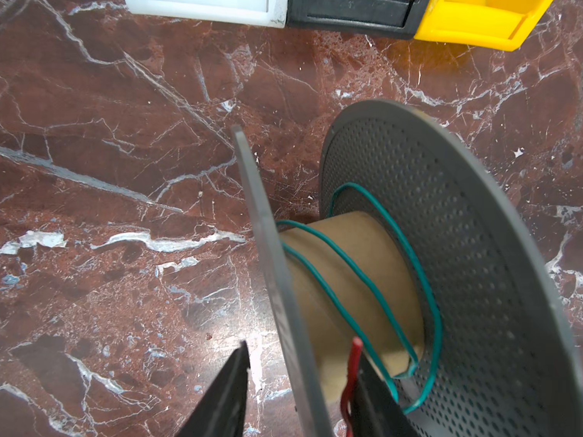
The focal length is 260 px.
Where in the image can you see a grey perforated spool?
(469, 266)

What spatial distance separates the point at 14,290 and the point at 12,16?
0.204 meters

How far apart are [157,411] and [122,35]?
12.08 inches

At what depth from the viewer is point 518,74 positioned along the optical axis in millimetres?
294

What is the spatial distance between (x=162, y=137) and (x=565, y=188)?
457 millimetres

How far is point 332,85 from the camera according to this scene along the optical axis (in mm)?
255

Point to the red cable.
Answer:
(355, 358)

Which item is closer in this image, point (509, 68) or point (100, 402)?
point (100, 402)

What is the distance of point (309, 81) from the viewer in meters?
0.251

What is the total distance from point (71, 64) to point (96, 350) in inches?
8.81

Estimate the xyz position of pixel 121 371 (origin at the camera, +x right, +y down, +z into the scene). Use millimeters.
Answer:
(-147, 124, 229)

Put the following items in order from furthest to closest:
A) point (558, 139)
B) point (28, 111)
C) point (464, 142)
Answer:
point (558, 139)
point (464, 142)
point (28, 111)

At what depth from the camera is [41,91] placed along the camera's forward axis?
0.699 ft

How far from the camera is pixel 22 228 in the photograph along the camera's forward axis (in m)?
0.213

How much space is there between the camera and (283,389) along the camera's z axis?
0.253 metres

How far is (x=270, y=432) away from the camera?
0.253m

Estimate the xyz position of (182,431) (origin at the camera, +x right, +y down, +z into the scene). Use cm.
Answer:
(-2.5, 4.7, 6.2)

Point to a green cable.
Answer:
[440, 330]

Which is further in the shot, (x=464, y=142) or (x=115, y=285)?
(x=464, y=142)

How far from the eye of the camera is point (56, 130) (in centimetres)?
21.6
